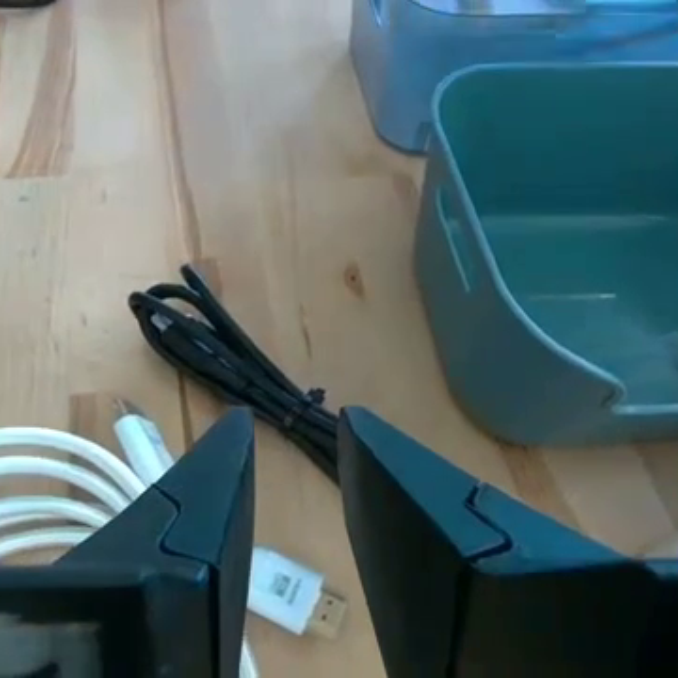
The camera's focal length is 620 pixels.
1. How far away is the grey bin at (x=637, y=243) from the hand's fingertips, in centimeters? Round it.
27
